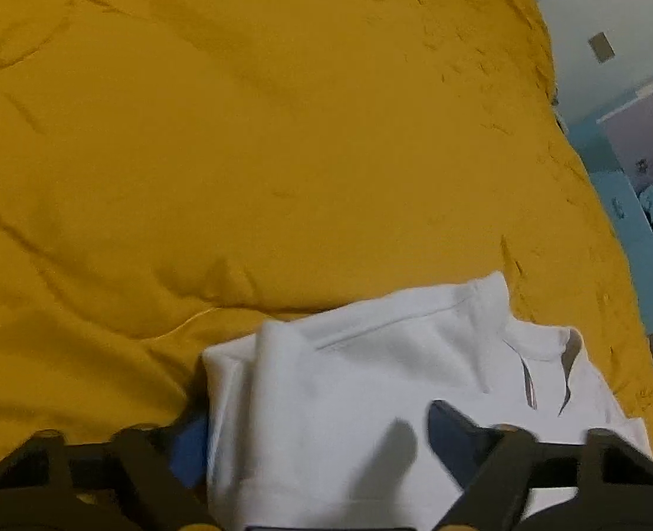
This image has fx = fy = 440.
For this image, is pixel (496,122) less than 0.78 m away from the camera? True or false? true
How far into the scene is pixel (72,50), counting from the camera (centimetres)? Roughly 14 cm from the viewpoint.
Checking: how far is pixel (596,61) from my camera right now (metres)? Looks like 1.63 m.
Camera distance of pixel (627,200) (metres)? I'd estimate 1.57 m.
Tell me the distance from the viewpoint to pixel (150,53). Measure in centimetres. I'd estimate 17 cm.
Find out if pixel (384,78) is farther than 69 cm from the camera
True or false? false
